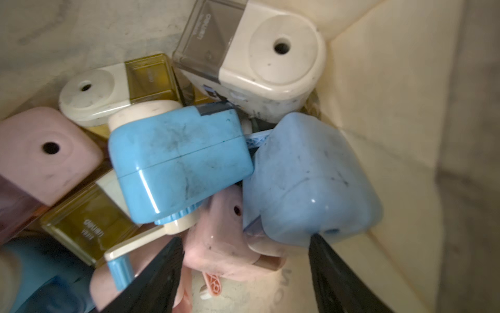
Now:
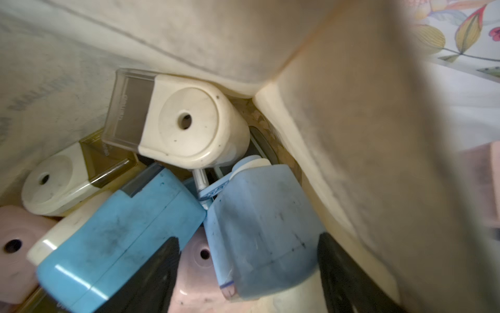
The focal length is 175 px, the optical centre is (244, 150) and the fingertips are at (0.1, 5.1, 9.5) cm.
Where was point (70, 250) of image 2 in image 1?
[142, 128]
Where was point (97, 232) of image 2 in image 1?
[166, 126]
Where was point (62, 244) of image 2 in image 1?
[138, 120]
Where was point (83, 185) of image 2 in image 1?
[122, 104]
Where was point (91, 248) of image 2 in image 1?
[157, 136]
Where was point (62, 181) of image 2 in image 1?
[103, 93]
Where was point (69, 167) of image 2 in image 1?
[112, 83]
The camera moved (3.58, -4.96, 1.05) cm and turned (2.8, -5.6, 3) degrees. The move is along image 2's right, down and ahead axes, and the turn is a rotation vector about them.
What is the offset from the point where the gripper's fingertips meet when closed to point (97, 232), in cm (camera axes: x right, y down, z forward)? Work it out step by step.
Match in image 1: (166, 126)
Lens distortion: small
Without the rotation = (166, 126) rotated by (-2.8, 5.6, -3) degrees = (185, 139)
Parallax in y = 139 - 232 = -93 px
Pixels from centre = 139 - 150 = -11 px
Depth = (focal length · move down - pixels from centre · move ahead) / parallax = (175 · (-4.96) - (-11) · 1.05) / (-93) = (-868 - (-11.55)) / (-93) = -856.45 / (-93) = 9.2 cm
Right of the camera ≈ -7.7 cm
Down from the camera ≈ 4.0 cm
From the fingertips = (right, down, depth) - fingertips = (-7.7, 4.0, 9.2) - (0.1, 5.1, 9.5) = (-7.8, -1.1, -0.3) cm
Would the fingertips close on that exact spot? no
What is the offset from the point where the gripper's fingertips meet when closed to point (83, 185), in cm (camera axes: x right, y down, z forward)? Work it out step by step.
Match in image 1: (122, 104)
Lens distortion: small
Without the rotation = (122, 104) rotated by (-2.8, 5.6, -3) degrees = (145, 121)
Parallax in y = 121 - 185 = -64 px
Pixels from centre = 121 - 150 = -29 px
Depth = (focal length · move down - pixels from centre · move ahead) / parallax = (175 · (-4.96) - (-29) · 1.05) / (-64) = (-868 - (-30.45)) / (-64) = -837.55 / (-64) = 13.1 cm
Right of the camera = (x - centre x) · depth / focal length = (83 - 244) · 13.1 / 175 = -12.1 cm
Down from the camera = (y - centre y) · depth / focal length = (185 - 150) · 13.1 / 175 = 2.6 cm
From the fingertips = (right, down, depth) - fingertips = (-12.1, 2.6, 13.1) - (0.1, 5.1, 9.5) = (-12.2, -2.5, 3.6) cm
Would the fingertips close on that exact spot? no
